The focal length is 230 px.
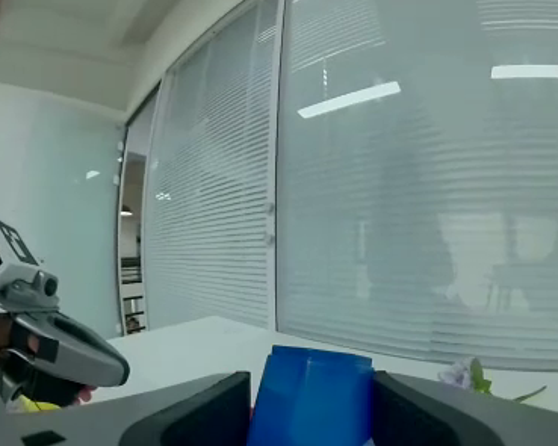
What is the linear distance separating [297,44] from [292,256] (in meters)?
0.746

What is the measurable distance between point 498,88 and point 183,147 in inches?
49.88

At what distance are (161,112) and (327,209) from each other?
1476 mm

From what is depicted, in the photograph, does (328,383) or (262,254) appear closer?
(328,383)

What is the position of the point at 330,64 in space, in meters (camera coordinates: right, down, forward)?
(0.141, -0.492, 0.634)

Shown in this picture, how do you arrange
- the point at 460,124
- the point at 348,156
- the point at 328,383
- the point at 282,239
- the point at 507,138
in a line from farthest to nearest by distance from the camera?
1. the point at 282,239
2. the point at 348,156
3. the point at 460,124
4. the point at 507,138
5. the point at 328,383

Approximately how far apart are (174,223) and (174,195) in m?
0.143

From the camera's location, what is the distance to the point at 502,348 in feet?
0.929

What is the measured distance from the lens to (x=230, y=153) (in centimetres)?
88.9

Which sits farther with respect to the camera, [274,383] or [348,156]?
[348,156]

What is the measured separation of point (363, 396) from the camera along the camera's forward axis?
7.9 centimetres

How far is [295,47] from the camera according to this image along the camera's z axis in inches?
29.03

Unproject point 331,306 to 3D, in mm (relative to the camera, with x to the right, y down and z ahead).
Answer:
(134, 214, 551)

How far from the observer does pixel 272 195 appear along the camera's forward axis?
70.2cm

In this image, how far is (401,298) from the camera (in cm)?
44.2

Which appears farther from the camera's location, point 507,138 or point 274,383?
point 507,138

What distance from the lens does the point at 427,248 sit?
1.382ft

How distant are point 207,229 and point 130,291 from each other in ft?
5.940

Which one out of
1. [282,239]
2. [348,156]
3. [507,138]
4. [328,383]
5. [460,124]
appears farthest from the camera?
[282,239]

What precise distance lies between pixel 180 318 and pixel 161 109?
1351mm

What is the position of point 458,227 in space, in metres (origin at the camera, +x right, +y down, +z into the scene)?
(0.365, -0.001, 0.383)

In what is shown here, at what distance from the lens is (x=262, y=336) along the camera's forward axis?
1.980 ft

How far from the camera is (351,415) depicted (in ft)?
0.242
